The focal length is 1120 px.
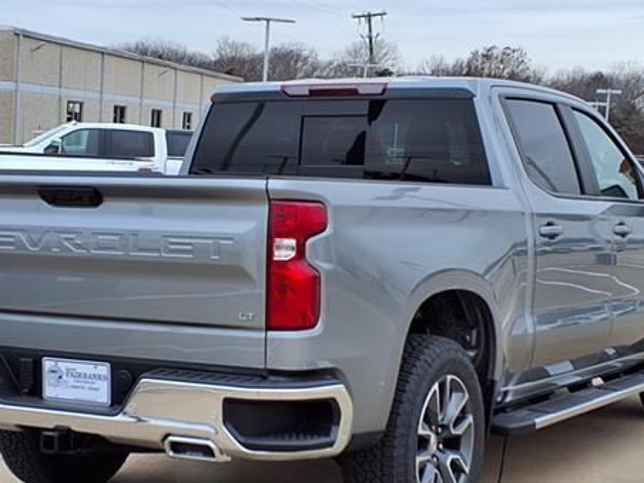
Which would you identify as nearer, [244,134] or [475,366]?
[475,366]

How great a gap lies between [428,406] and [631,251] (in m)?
2.22

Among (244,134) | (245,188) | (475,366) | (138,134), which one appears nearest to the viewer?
(245,188)

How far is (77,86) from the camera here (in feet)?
167

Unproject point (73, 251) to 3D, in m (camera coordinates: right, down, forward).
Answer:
(-0.93, 0.04, 4.14)

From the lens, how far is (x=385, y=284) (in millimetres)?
4153

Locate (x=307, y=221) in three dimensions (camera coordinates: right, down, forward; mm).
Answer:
(-52, -69, 3847)

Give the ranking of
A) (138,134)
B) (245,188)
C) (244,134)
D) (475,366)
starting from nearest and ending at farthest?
(245,188), (475,366), (244,134), (138,134)

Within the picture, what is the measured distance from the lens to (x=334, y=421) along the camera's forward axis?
3.96 meters

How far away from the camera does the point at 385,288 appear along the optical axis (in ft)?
13.6

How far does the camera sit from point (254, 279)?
384 cm

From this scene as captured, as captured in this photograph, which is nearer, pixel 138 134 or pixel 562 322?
pixel 562 322

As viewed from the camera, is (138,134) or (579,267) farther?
(138,134)

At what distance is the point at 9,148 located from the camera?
56.0ft

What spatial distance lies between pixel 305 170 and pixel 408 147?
58cm

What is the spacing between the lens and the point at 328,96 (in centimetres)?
568

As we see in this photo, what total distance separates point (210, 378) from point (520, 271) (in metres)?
1.81

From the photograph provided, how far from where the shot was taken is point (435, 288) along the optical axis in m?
4.46

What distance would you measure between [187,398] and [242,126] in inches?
96.0

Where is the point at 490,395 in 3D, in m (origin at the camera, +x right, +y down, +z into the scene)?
(0.76, 0.70, 5.06)

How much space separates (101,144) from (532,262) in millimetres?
15262

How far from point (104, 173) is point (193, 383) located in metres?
0.91

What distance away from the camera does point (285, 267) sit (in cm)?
382
